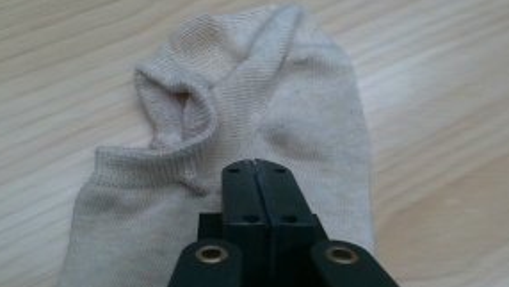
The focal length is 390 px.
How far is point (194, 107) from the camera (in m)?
0.112
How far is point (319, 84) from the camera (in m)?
0.122
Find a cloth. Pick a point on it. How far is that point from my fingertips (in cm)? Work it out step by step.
Where the fingertips would meet: at (248, 197), depth ≈ 11.4 cm
Cloth: at (244, 82), depth ≈ 11.6 cm
Forward = object depth − fingertip depth = 11.6 − 11.4 = 0.2 cm
Right of the fingertips ≈ -0.1 cm
Down from the fingertips ≈ -3.4 cm
Total distance = √(forward² + right² + down²) = √(0.2² + (-0.1)² + (-3.4)²) = 3.4 cm
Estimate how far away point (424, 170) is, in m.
0.122
